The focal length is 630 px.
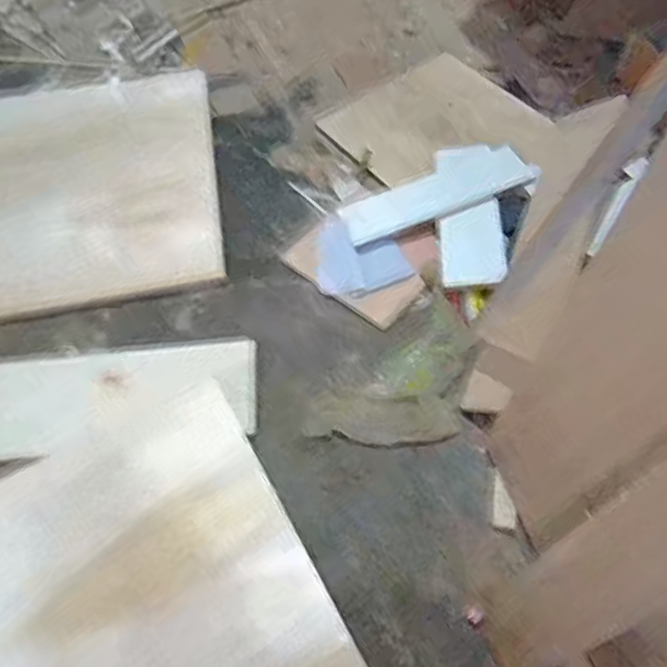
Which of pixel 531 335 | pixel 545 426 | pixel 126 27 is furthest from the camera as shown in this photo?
pixel 126 27

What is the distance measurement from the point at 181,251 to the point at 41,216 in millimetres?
396

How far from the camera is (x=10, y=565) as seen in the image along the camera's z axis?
0.95 meters

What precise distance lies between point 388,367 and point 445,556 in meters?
0.38

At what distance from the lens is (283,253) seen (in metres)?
1.49

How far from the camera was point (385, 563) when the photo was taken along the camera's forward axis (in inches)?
44.72

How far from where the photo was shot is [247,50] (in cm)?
197.3

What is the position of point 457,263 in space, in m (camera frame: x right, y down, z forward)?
(0.276, -0.157, 1.378)

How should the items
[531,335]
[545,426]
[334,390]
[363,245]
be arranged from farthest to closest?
[363,245]
[334,390]
[531,335]
[545,426]

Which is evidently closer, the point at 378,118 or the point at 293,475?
the point at 293,475

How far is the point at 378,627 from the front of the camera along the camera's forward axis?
1090mm

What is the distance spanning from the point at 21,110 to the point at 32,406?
0.99 meters

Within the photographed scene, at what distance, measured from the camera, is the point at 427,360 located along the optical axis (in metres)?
1.32

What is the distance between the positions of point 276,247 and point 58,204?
0.58 meters

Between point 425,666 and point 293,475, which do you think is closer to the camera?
point 425,666

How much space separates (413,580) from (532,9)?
1.70 m

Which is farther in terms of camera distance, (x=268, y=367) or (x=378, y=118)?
(x=378, y=118)

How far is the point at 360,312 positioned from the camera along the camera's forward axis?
139.3cm

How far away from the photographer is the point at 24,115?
181.8 centimetres

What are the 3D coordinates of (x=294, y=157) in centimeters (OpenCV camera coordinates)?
(-10.3, -47.4, 167.4)

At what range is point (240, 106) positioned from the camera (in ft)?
6.07

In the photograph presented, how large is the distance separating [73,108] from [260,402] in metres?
1.12

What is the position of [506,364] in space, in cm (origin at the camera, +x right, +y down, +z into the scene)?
(33.8, 5.8, 121.9)
